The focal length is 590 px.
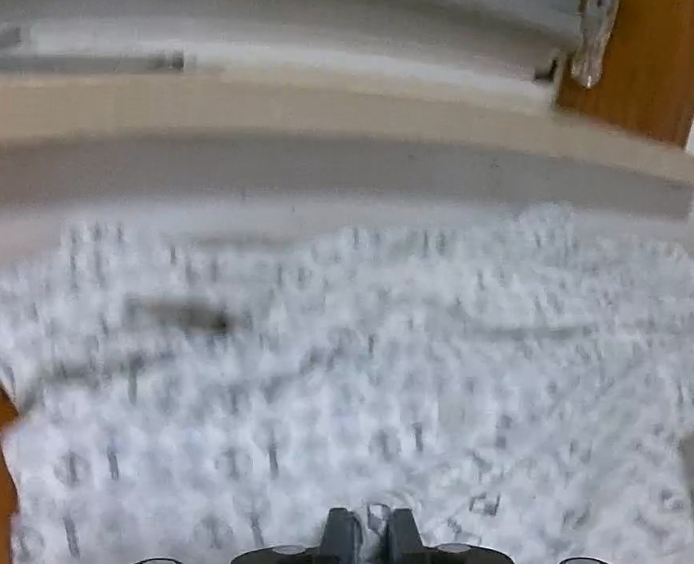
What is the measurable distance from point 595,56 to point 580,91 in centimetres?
4.8

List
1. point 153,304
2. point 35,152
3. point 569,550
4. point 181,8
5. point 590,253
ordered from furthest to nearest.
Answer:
1. point 590,253
2. point 181,8
3. point 35,152
4. point 153,304
5. point 569,550

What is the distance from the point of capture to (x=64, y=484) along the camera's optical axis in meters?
0.171

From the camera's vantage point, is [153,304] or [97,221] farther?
[97,221]

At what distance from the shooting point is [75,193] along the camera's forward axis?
1.082 feet

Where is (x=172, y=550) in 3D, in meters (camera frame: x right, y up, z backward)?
(-0.052, -0.077, -0.156)

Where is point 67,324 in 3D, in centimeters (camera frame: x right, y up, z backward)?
(-11.8, -1.4, -23.2)

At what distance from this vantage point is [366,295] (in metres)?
0.306

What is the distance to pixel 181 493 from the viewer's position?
17.8 cm

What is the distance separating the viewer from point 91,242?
32.1 cm

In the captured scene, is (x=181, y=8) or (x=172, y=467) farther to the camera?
(x=181, y=8)

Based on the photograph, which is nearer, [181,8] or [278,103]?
[278,103]

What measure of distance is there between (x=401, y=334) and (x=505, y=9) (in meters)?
0.326

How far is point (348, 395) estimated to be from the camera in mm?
234

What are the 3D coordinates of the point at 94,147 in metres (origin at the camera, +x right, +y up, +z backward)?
(-0.148, 0.084, -0.325)

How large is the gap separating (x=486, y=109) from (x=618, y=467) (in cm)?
24.7

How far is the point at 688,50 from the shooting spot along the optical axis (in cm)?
44.5

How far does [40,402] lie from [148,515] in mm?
65

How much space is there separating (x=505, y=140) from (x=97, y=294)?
27.4cm

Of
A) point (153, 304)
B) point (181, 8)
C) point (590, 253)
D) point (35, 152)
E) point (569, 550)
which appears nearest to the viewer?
point (569, 550)

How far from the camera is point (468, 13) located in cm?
45.9

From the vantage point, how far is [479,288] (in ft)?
1.091

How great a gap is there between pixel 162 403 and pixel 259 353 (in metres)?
0.049
